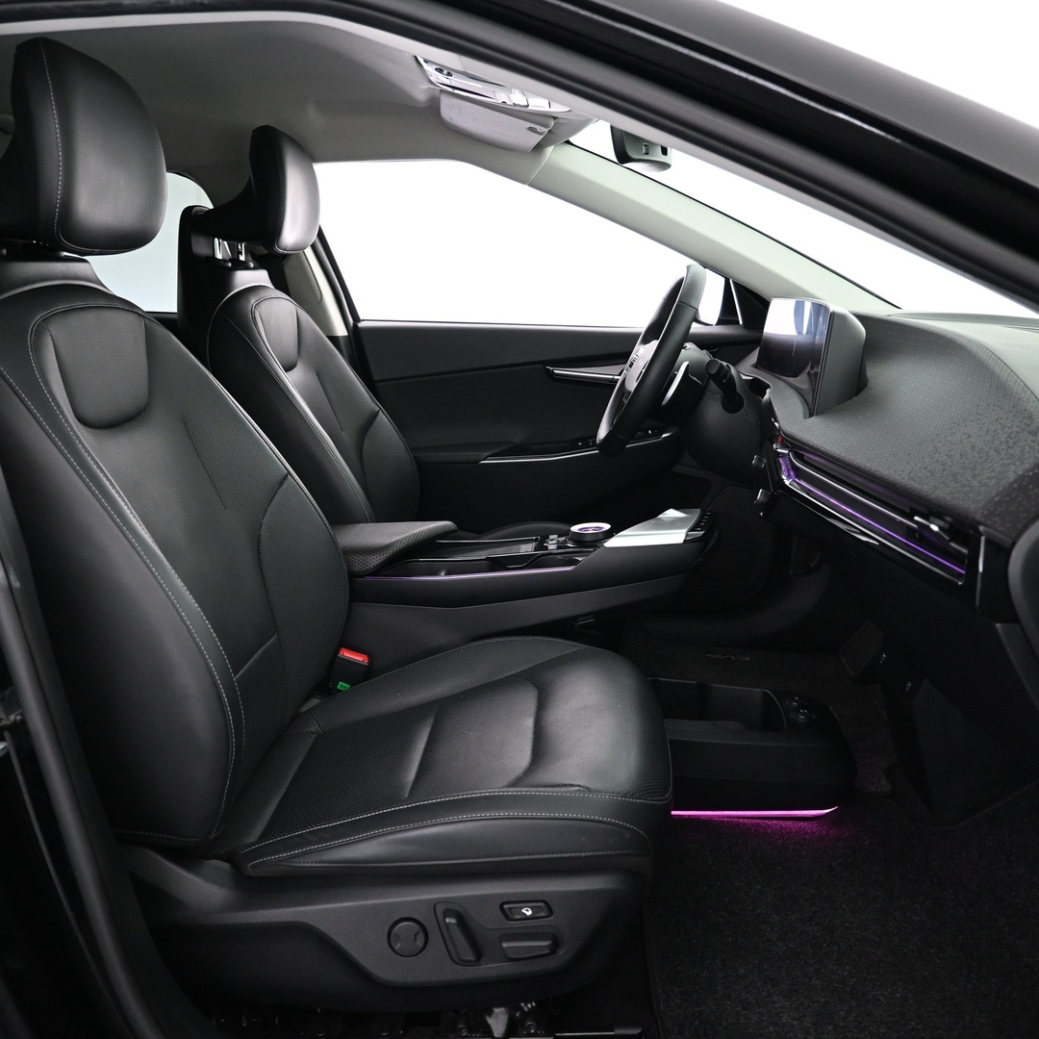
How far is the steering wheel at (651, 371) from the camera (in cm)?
184.5
